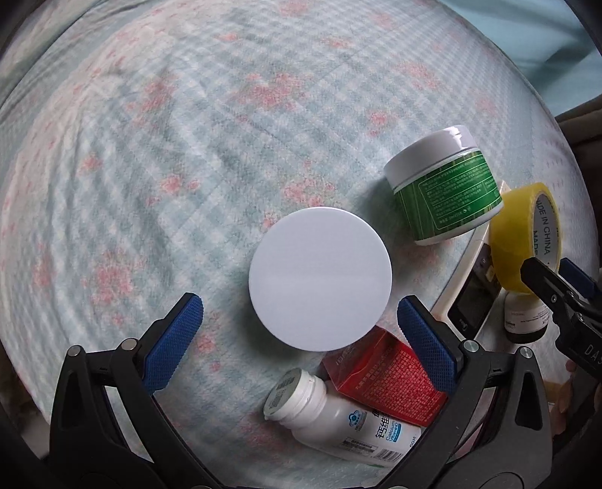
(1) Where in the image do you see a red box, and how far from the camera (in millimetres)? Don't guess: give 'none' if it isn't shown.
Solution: (392,380), 101 millimetres
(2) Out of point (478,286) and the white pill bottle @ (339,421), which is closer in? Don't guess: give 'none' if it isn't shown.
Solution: The white pill bottle @ (339,421), it seems.
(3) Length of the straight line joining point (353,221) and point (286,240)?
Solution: I'd say 32 millimetres.
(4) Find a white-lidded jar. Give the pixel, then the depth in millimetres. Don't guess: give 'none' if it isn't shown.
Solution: (320,278), 101 millimetres
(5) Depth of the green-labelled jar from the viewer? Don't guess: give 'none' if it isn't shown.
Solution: 103 millimetres or so.
